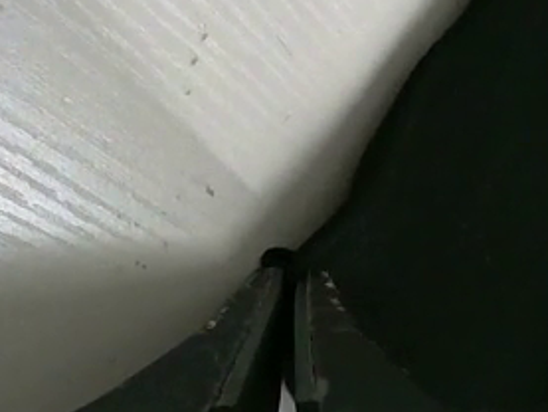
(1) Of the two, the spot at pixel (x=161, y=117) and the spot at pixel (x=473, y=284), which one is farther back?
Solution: That would be the spot at pixel (x=473, y=284).
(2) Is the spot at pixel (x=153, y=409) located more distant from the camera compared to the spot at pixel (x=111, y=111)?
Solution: No
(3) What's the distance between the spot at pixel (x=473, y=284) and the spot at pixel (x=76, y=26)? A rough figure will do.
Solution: About 5 inches.
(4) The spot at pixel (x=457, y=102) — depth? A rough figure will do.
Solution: Estimated at 7 inches.
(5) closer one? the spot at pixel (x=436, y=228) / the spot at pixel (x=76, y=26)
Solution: Should be the spot at pixel (x=76, y=26).
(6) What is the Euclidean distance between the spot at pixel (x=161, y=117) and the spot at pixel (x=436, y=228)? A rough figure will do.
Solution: Somewhere around 3 inches.
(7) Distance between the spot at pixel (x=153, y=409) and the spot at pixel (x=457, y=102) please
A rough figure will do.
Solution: Roughly 5 inches in a straight line.
